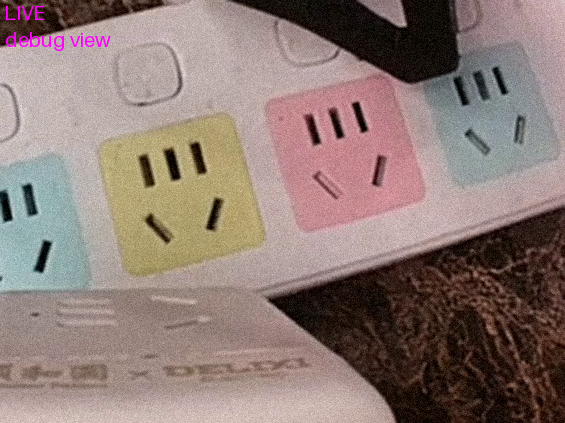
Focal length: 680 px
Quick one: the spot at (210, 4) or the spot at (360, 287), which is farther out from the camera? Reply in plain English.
The spot at (360, 287) lies farther out.
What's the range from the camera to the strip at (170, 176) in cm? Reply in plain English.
The depth is 15.9 centimeters.
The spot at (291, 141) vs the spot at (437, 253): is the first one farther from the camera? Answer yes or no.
No.
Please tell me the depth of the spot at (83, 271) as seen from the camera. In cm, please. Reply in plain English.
15.3 centimeters.
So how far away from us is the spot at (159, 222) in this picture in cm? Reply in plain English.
Its depth is about 15.7 centimeters.
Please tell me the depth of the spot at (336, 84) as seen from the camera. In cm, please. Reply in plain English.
Roughly 16.9 centimeters from the viewpoint.
